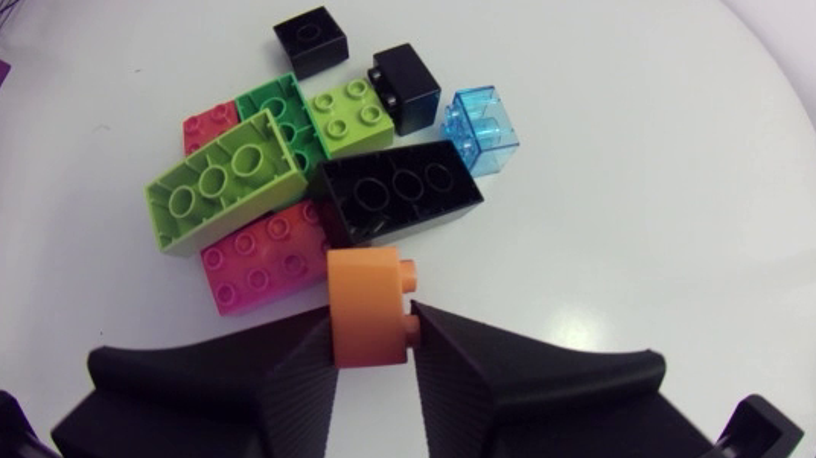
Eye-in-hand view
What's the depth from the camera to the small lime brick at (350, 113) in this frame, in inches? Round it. 6 inches.
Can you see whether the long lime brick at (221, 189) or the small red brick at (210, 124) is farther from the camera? The small red brick.
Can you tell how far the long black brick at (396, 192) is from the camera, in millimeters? 126 millimeters.
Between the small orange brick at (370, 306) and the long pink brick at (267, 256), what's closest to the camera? The small orange brick.
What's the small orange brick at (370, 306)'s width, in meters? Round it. 0.02 meters.
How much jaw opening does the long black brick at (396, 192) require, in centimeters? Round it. 3 centimeters.
